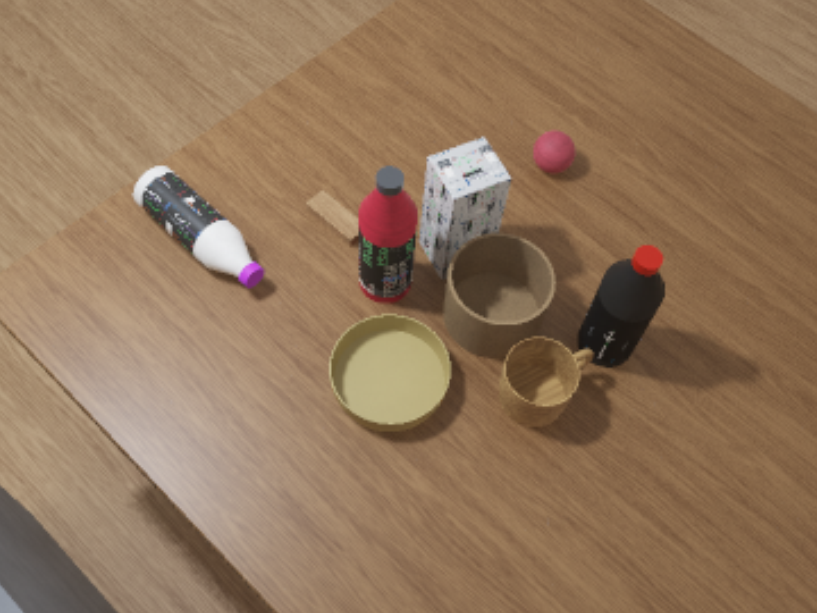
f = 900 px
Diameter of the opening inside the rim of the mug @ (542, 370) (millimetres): 82
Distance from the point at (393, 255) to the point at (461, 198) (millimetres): 102
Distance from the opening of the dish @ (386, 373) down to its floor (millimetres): 30
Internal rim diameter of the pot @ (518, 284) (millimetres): 117
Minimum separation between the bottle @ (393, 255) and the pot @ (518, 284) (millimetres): 45
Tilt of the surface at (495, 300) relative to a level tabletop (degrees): 0
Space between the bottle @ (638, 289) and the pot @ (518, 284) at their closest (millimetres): 46
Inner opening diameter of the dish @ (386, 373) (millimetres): 137
